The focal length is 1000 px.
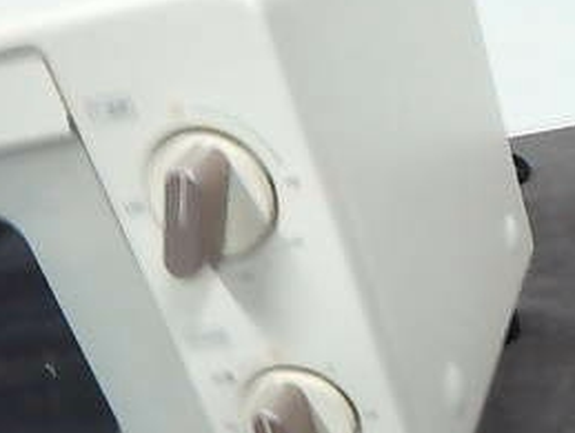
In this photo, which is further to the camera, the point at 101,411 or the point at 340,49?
the point at 101,411

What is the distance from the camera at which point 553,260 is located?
517mm

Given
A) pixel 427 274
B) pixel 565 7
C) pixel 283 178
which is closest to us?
pixel 283 178

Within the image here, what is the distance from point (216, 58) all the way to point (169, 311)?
8.0cm

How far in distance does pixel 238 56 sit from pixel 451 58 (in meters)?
0.132

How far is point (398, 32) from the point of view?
0.325m

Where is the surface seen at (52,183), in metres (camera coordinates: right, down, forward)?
(-0.064, -0.009, 0.297)

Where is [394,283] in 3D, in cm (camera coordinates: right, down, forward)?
(3.1, 2.0, 29.5)

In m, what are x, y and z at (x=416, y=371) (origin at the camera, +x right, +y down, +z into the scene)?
(0.038, 0.047, 0.300)

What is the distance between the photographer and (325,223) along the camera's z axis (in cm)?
26.8

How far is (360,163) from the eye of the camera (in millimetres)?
285

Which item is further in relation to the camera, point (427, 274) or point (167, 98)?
point (427, 274)

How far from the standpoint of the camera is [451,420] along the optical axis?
1.052 feet

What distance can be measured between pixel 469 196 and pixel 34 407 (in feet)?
0.541

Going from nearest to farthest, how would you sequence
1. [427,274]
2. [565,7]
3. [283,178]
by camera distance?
[283,178], [427,274], [565,7]

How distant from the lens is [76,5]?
10.92 inches

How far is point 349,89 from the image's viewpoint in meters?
0.285

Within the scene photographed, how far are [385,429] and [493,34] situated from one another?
0.452 meters

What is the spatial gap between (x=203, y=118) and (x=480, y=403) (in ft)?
0.496

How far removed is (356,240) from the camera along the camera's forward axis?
0.276 meters

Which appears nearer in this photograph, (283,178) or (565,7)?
(283,178)

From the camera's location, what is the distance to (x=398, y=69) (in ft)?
1.051
